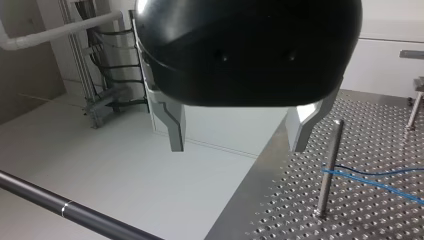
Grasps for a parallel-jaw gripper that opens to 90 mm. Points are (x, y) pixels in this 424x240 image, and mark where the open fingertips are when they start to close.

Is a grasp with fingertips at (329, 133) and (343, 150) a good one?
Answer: Yes

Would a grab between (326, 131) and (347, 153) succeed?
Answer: Yes

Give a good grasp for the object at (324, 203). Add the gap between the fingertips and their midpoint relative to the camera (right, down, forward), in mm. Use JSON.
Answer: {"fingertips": [[325, 142], [345, 142]], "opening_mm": 24, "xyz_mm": [149, 16, 379]}

